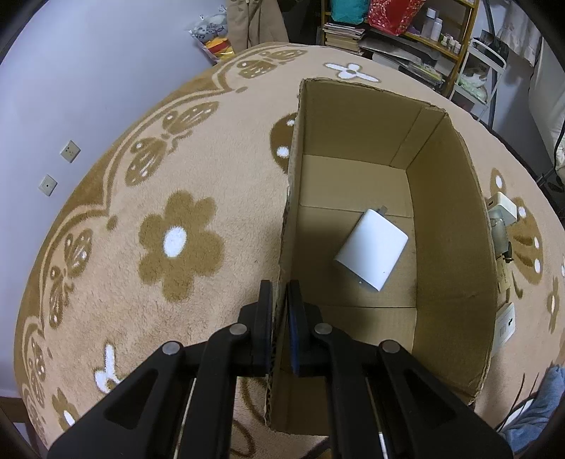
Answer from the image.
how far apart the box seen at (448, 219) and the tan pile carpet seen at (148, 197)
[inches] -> 13.3
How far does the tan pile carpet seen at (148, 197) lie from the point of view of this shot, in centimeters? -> 24.9
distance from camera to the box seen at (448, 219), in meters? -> 0.149
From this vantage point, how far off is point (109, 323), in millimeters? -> 189
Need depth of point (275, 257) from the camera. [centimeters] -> 20.9
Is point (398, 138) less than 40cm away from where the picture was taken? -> yes
